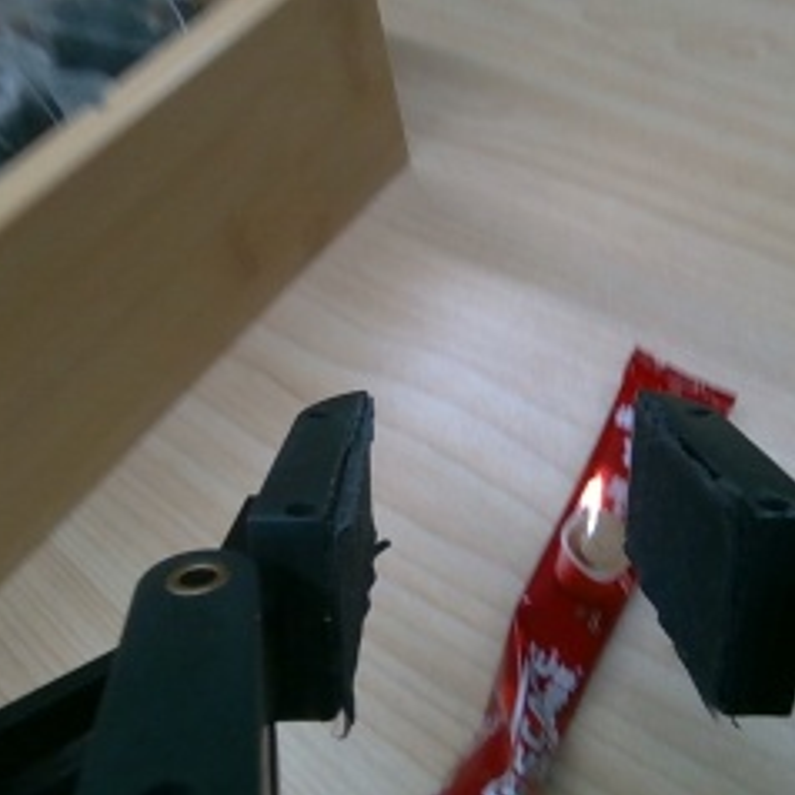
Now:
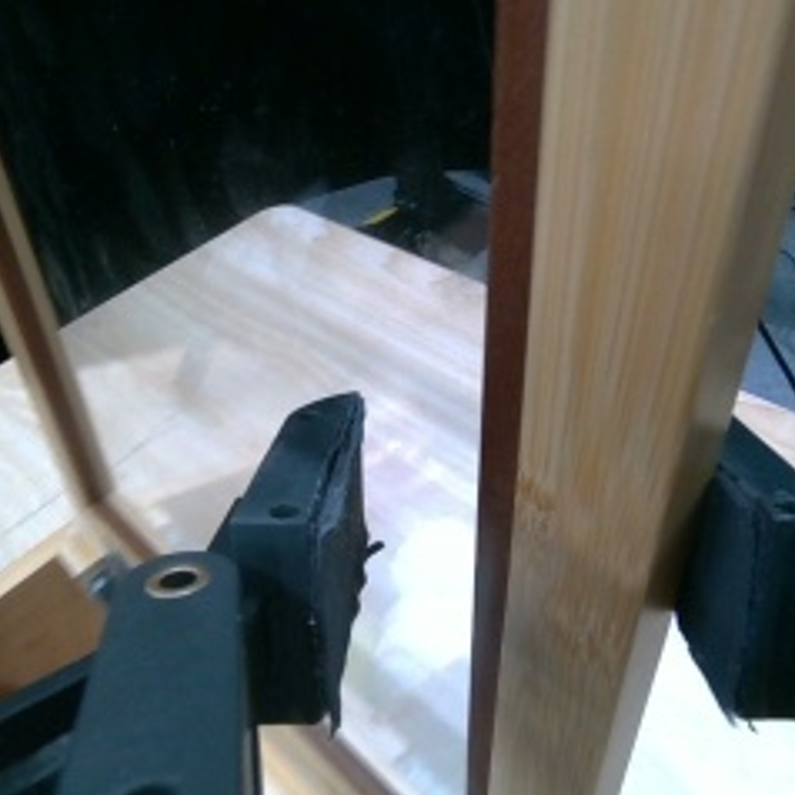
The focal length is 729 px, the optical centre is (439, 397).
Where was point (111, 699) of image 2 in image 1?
on the gripper
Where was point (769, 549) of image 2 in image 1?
on the gripper
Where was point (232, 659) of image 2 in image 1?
on the gripper
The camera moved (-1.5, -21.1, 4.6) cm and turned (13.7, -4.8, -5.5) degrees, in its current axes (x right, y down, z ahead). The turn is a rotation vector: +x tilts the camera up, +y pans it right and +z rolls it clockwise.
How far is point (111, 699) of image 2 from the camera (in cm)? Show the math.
Match in image 1: it moves with the camera, so can't triangulate
Depth ≈ 5.3 cm
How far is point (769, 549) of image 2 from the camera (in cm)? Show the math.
Match in image 1: it moves with the camera, so can't triangulate
Depth ≈ 7.0 cm
